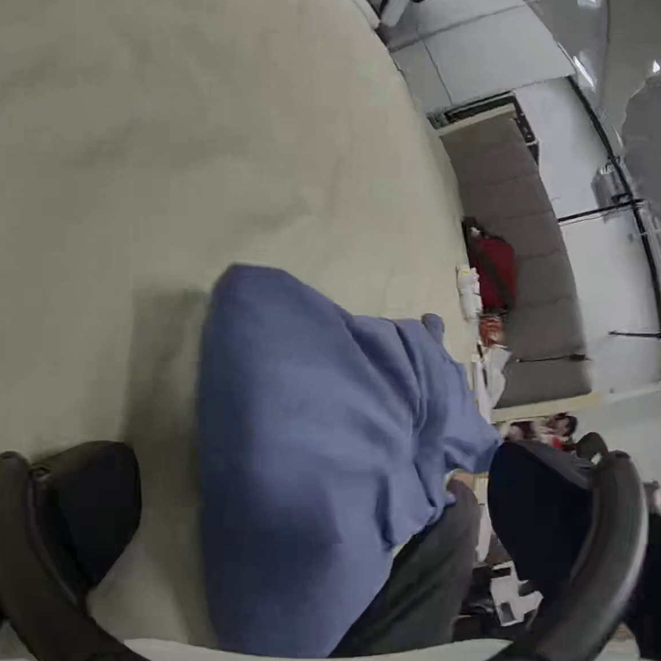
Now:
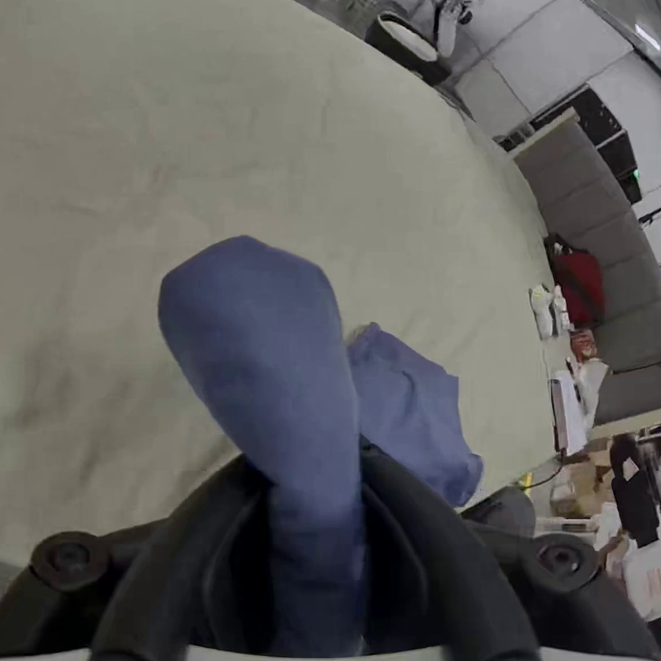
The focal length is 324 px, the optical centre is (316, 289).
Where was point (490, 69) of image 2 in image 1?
[424, 51]
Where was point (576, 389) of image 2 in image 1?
[483, 372]
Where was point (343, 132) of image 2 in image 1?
[320, 33]
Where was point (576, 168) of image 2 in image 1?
[504, 160]
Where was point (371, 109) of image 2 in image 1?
[342, 30]
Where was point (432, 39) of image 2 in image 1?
[378, 7]
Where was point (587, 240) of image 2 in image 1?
[504, 229]
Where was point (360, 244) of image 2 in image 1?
[340, 162]
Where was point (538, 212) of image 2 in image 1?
[458, 193]
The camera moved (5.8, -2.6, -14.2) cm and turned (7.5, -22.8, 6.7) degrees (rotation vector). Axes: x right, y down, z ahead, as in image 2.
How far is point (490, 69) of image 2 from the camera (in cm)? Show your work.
In image 1: (424, 51)
Lens distortion: too large to triangulate
Estimated depth ≈ 239.4 cm
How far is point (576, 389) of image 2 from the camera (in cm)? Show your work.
In image 1: (483, 372)
Lens distortion: too large to triangulate
Estimated depth ≈ 67.0 cm
